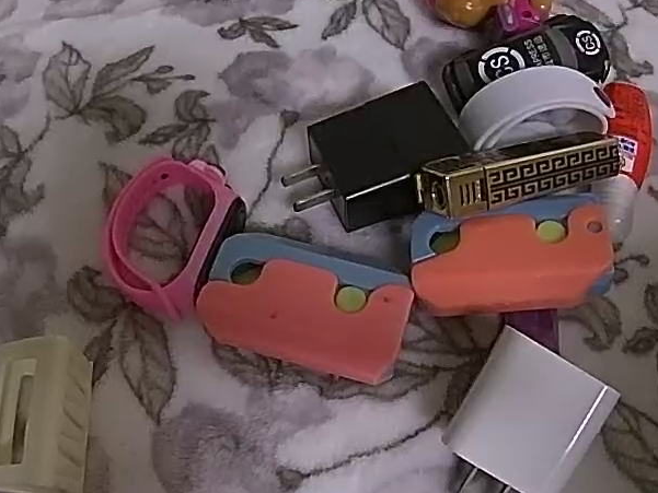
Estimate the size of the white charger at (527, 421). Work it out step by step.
Actual size ≈ 4.2 cm
Opposite edges: (493, 479), (564, 359)
Size in pixels = √((564 - 493)² + (479 - 359)²) = 139 px
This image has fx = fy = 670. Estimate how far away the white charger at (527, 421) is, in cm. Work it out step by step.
Depth = focal length · actual size / size in pixels = 670 · 4.2 / 139 = 20.2 cm
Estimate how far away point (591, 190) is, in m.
0.243
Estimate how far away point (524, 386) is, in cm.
19.4
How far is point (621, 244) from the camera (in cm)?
24.9
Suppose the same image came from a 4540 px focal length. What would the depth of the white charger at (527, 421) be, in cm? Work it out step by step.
Depth = focal length · actual size / size in pixels = 4540 · 4.2 / 139 = 137.2 cm
